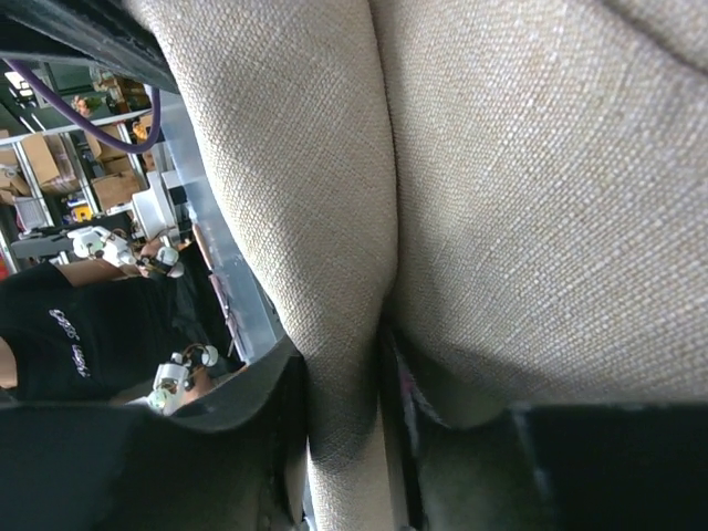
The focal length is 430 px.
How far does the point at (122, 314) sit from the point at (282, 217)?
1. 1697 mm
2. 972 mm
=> 2
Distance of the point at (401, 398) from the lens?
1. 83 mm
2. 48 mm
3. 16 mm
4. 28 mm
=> 1
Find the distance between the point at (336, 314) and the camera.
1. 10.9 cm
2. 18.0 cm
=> 1
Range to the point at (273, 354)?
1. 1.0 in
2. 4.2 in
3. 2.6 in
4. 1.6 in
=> 2
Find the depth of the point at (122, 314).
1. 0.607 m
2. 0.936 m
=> 2
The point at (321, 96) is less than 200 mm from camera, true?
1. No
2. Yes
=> 2
